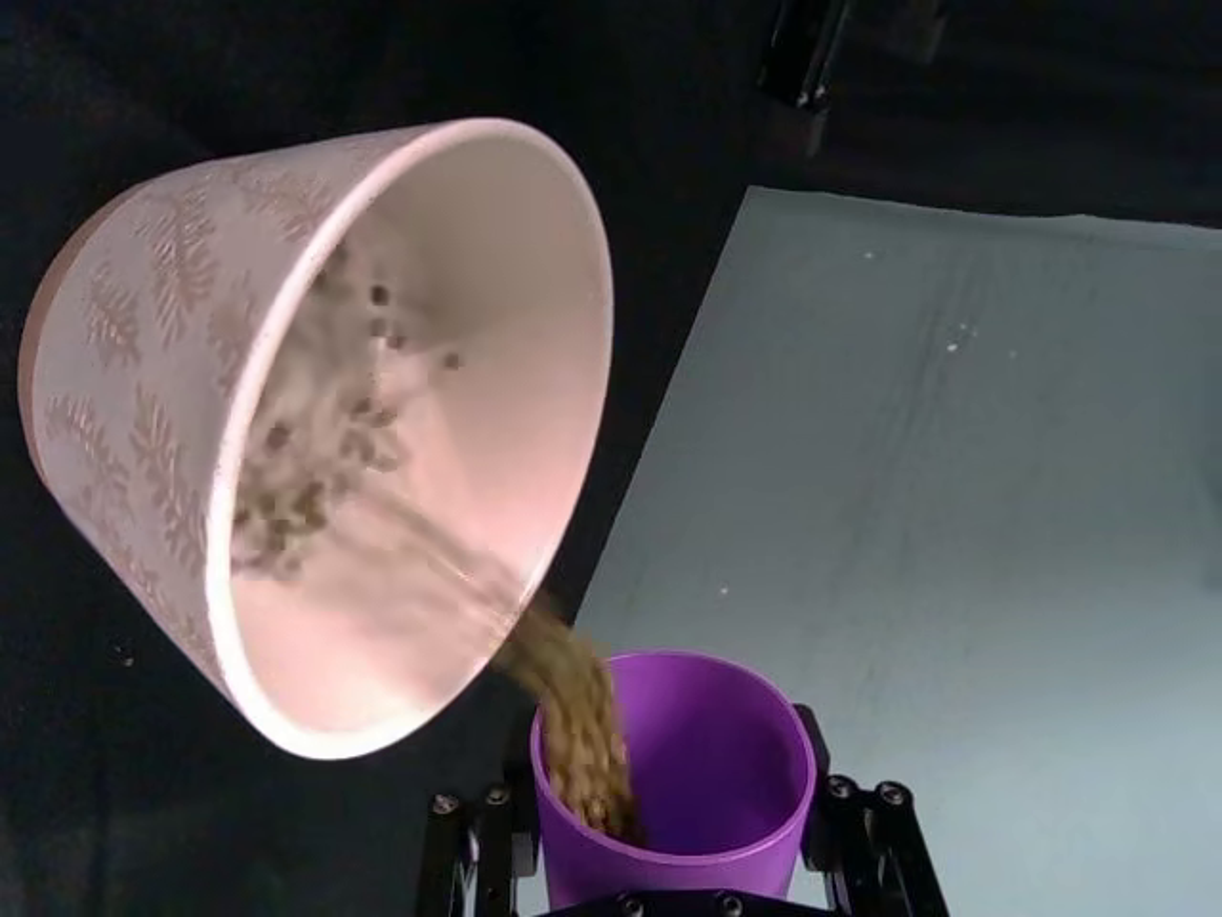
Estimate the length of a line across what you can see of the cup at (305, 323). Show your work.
Physical size ≈ 13.1 cm
Opposite edges: (178, 172), (532, 591)
Apparent size = √((532 - 178)² + (591 - 172)²) = 549 px
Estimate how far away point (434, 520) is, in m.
0.216
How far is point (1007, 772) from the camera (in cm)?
66.1
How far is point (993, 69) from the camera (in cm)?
70.7
